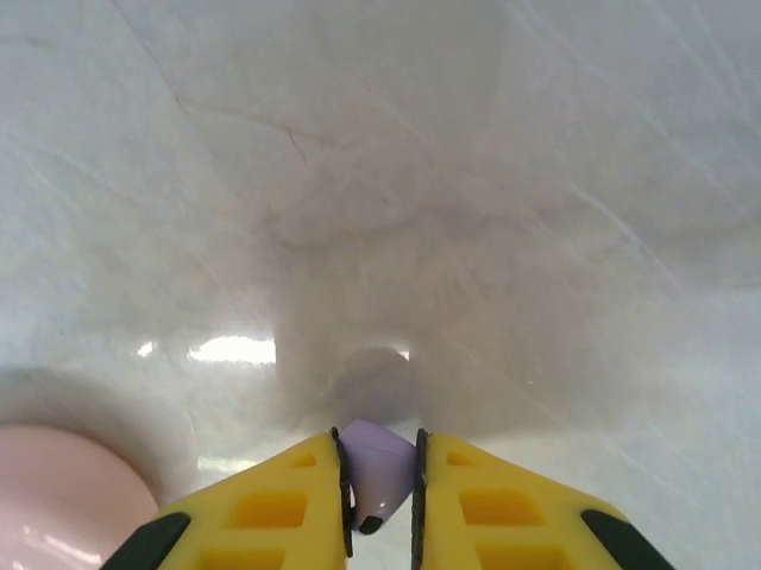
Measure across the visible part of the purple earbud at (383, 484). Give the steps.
True span ≈ 1.7 cm
Edges: (374, 424), (388, 518)
Span in the image = √((388 − 374)² + (518 − 424)²) = 95 px
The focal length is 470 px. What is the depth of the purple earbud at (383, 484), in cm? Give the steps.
Depth = focal length × true span ÷ span in the image = 470 × 1.7 ÷ 95 = 8.4 cm
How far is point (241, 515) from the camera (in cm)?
6.7
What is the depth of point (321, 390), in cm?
9.4
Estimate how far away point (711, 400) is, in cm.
9.2
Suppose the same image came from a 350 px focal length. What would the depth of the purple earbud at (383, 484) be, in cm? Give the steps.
Depth = focal length × true span ÷ span in the image = 350 × 1.7 ÷ 95 = 6.3 cm
